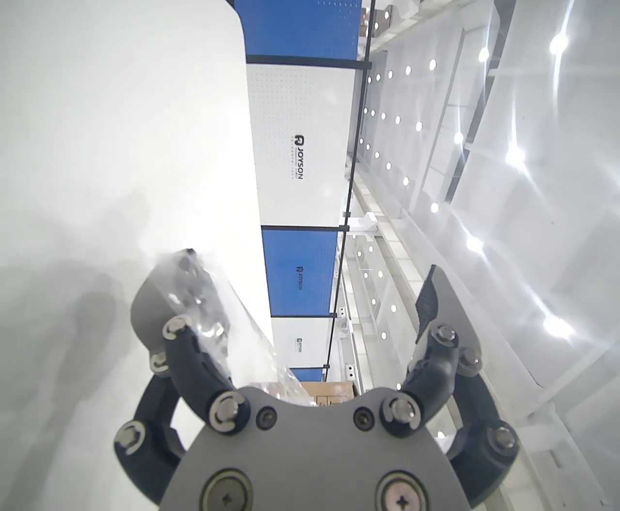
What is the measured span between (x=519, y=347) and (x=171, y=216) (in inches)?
239.90

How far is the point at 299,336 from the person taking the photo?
11.996 ft

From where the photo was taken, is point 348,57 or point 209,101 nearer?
point 209,101

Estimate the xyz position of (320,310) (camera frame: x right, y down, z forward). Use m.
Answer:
(0.057, 0.794, 3.346)

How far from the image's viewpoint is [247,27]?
5.379ft

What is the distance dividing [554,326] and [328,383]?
17.856 ft

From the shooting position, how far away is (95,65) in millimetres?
84

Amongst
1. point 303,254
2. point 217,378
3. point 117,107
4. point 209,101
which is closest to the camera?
point 217,378

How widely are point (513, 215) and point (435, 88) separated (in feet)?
11.524

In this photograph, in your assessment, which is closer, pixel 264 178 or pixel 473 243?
pixel 264 178

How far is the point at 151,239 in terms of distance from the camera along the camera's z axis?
0.128 m

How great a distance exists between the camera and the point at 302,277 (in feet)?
9.860

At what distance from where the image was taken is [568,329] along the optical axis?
353.5cm

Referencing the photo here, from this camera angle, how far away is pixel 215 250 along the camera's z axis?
0.728ft

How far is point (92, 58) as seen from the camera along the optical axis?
82 millimetres

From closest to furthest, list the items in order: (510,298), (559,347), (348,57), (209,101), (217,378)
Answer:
(217,378), (209,101), (348,57), (559,347), (510,298)

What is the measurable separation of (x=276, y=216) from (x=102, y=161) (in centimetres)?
248.4

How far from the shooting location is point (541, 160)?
3.812 metres

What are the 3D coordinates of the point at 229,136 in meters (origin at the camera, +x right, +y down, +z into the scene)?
(-0.096, -0.130, 0.248)

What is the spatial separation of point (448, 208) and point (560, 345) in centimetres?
366.4

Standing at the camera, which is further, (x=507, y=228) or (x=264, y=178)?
(x=507, y=228)

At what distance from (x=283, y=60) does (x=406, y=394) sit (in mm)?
2339

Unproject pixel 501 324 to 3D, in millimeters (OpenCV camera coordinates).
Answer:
(3845, 1453, 4693)
